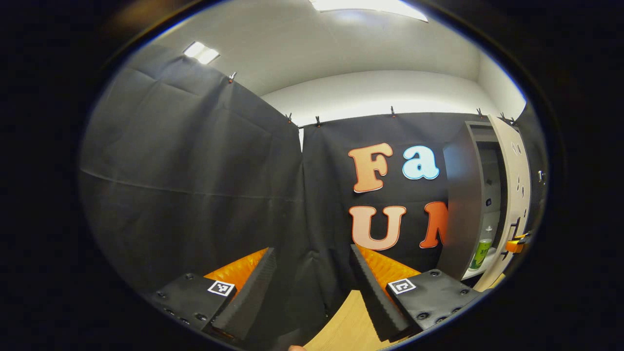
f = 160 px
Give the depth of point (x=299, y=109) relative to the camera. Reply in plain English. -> 79.2 inches, roughly.
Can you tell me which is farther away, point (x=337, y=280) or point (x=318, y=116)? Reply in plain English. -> Point (x=318, y=116) is deeper.
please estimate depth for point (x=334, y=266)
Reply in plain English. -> I'd say 36.6 inches.
